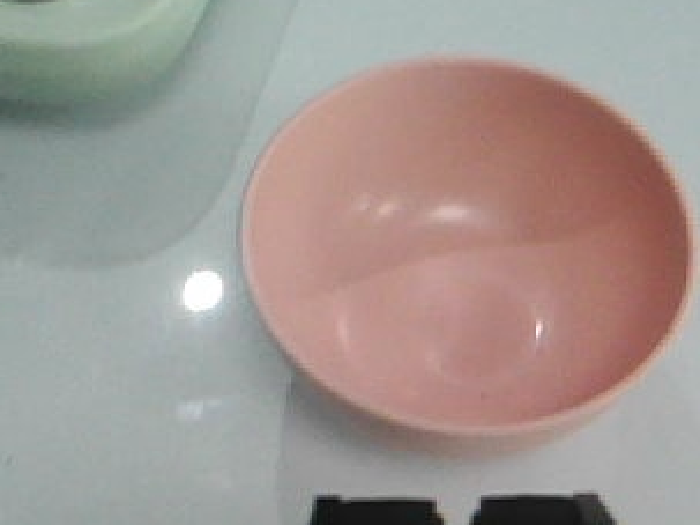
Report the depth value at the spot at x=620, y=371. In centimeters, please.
It's 32.4 cm away.
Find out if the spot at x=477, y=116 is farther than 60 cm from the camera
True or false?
false
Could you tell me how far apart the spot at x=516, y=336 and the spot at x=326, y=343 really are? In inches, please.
Around 2.4 in.
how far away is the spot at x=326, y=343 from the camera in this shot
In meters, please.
I'd estimate 0.364 m.
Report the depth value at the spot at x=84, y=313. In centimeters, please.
Roughly 38.5 cm.
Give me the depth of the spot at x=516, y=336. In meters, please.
0.358 m.
